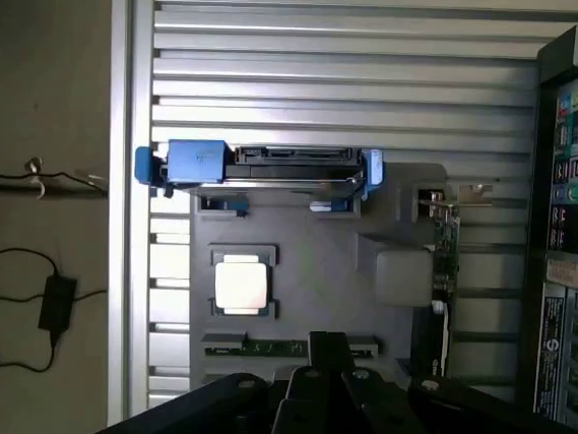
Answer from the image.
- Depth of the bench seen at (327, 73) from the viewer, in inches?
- I'd estimate 13.6 in.
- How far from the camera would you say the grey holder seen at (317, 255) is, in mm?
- It's roughly 338 mm from the lens.
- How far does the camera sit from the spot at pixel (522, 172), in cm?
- 33.8 cm.
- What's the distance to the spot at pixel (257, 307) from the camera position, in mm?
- Around 327 mm.
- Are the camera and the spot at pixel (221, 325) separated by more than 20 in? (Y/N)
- N.
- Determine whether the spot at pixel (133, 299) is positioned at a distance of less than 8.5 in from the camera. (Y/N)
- N.
